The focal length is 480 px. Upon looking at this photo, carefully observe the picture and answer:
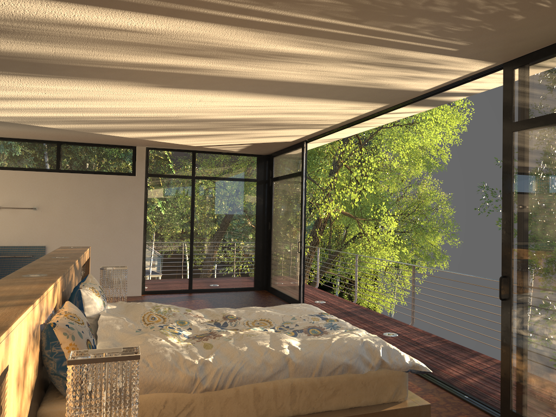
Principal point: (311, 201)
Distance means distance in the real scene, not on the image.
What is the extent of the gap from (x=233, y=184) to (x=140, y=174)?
5.25 feet

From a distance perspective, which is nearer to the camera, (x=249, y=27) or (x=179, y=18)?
(x=179, y=18)

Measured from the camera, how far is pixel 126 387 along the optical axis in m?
1.76

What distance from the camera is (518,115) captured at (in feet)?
10.6

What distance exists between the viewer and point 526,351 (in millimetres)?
3112

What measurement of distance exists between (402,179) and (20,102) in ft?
63.2

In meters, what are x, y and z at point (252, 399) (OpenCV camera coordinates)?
(-0.32, 1.06, 2.57)

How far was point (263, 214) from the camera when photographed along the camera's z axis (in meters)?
8.83

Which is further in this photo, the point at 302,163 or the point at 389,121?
the point at 302,163

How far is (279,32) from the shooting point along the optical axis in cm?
212

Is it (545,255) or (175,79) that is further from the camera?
(545,255)

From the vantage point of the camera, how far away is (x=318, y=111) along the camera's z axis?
4.51 meters

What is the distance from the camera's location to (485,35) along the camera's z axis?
8.49ft

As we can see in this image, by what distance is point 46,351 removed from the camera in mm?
2309

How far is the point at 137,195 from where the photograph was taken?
7.95 meters

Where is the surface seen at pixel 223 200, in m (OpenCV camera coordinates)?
(-1.57, -0.01, 8.58)

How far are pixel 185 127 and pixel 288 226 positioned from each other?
11.4ft

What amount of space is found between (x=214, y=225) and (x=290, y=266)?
5.81 feet

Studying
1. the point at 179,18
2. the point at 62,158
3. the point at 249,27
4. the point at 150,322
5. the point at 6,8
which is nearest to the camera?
the point at 6,8

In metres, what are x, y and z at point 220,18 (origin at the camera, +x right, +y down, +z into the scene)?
(-0.35, -0.71, 1.87)

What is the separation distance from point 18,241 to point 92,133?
420cm

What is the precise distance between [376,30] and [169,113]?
6.53 feet

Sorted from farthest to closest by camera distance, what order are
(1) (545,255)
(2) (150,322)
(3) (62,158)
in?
(3) (62,158)
(2) (150,322)
(1) (545,255)
